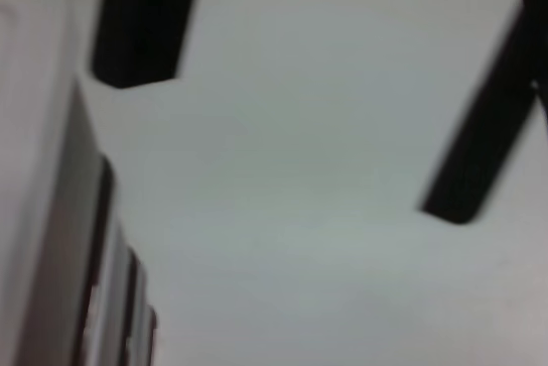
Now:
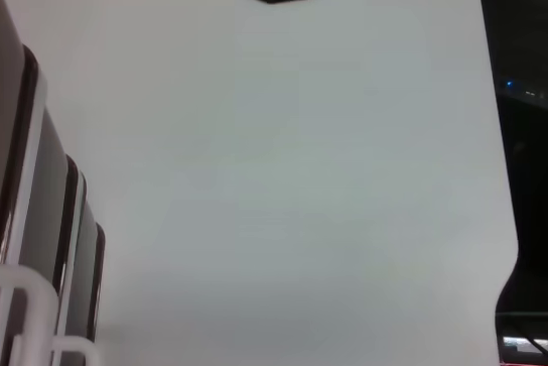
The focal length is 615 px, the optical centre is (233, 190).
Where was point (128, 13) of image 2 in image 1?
[188, 88]
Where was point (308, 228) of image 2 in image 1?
[380, 307]
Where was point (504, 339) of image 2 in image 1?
out of view
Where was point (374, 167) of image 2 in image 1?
[445, 241]
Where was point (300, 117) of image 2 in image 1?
[365, 189]
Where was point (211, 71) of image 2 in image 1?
[271, 143]
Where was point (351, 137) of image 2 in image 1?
[418, 209]
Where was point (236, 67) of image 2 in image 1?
[297, 138]
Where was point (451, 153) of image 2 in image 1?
[525, 225]
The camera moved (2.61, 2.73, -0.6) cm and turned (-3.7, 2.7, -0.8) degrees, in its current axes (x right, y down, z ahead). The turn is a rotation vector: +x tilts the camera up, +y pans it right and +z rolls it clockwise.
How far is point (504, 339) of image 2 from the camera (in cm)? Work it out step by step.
Match in image 1: out of view, so can't triangulate
Estimated depth ≈ 111.7 cm
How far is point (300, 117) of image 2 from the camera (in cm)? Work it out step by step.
Match in image 1: (365, 189)
Lens distortion: small
With the camera's turn undone = (365, 189) rotated by (3.7, -2.7, 0.8) degrees = (335, 151)
Shift in x = 335 - 300 = 35 px
Pixels from centre = 335 - 233 = 102 px
Depth = (focal length × move right - pixels from centre × move ahead) / shift = (615 × 2.61 - 102 × (-0.6)) / 35 = (1605.15 - (-61.2)) / 35 = 1666.35 / 35 = 47.6 cm
